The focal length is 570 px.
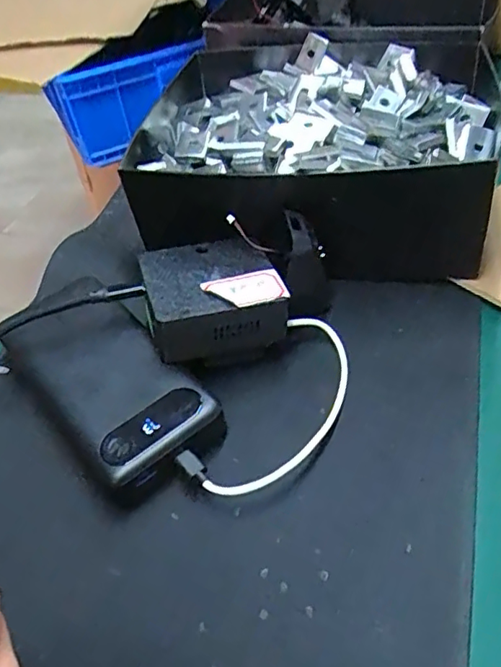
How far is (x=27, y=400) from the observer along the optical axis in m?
0.36

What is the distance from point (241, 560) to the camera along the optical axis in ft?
0.91

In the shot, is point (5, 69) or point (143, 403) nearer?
point (143, 403)

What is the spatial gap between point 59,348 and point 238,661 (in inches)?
7.86

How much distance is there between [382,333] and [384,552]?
141 millimetres

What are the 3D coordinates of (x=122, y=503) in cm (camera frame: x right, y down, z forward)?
(-6.7, 8.9, 30.4)

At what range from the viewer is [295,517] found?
28.5 centimetres

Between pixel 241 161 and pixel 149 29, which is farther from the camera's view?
pixel 149 29

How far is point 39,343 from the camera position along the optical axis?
1.165 feet

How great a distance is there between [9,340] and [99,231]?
144 millimetres

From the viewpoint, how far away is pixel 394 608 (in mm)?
252

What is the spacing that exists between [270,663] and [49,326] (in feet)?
0.76

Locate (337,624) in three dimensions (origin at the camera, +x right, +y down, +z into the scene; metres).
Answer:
(0.038, 0.128, 0.251)

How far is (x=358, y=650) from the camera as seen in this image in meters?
0.24

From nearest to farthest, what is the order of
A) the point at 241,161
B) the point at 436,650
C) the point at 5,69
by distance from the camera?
the point at 436,650 < the point at 241,161 < the point at 5,69

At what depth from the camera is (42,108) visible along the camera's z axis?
237.7 centimetres

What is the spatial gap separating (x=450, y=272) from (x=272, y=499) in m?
0.19

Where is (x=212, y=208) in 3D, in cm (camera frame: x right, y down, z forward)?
(-2.5, -8.1, 36.9)

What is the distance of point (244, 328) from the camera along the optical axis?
333 mm

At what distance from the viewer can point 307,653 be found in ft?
0.80

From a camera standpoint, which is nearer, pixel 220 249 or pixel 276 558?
pixel 276 558

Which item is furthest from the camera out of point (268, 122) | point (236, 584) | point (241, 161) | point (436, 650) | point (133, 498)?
point (268, 122)

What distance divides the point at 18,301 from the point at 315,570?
1.69 m
